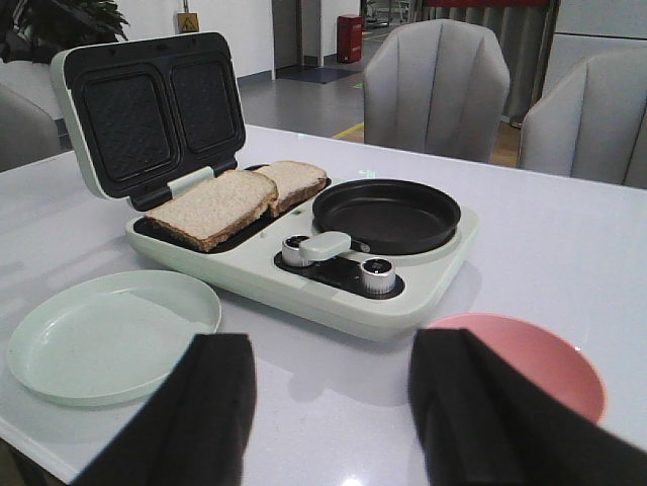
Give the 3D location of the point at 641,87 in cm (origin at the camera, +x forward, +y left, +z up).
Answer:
(115.1, -73.5, 32.9)

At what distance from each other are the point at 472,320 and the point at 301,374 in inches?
5.99

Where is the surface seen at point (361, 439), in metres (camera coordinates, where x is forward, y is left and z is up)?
(0.376, -0.030, -0.156)

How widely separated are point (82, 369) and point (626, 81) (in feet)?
4.107

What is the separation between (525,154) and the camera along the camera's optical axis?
47.50 inches

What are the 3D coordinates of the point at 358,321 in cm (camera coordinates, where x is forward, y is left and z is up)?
(42.7, -3.2, -7.7)

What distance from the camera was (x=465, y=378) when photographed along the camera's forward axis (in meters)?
0.088

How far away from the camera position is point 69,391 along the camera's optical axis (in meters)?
0.414

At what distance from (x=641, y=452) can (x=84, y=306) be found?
53.5 cm

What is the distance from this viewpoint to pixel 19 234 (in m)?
0.670

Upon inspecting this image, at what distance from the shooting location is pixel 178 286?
53.1 centimetres

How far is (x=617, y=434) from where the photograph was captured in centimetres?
38.2

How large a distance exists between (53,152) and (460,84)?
1.262 m

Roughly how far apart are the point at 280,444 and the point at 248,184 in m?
0.310

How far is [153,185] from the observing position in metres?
0.605

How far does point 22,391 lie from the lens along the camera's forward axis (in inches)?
16.55

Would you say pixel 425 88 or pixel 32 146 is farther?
pixel 425 88

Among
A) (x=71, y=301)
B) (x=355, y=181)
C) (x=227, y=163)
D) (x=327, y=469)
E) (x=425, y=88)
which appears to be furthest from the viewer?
(x=425, y=88)

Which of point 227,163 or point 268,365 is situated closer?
point 268,365

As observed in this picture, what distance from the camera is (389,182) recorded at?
623 millimetres

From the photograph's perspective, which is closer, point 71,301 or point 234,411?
point 234,411

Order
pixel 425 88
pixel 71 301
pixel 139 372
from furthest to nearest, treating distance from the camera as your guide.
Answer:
pixel 425 88, pixel 71 301, pixel 139 372

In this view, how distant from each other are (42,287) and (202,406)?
56.3 cm
